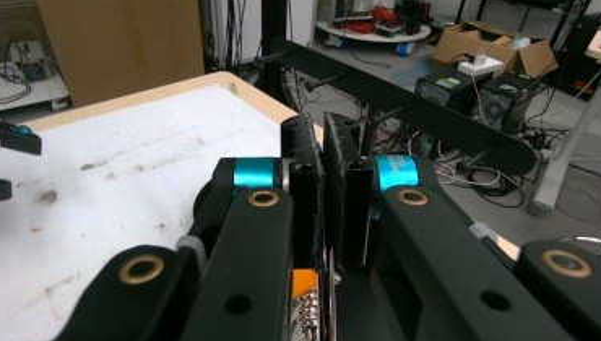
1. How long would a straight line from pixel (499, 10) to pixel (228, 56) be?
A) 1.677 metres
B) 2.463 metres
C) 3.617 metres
B
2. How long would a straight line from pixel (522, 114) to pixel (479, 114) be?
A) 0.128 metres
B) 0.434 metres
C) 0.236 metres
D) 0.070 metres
C
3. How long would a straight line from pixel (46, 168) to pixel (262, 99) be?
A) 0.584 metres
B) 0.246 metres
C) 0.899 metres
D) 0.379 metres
D
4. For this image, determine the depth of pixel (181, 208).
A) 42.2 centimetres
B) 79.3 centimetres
A
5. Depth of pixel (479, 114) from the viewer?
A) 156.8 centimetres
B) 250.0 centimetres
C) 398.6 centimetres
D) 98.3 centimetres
A
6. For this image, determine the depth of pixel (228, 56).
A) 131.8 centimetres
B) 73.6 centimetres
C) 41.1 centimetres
A
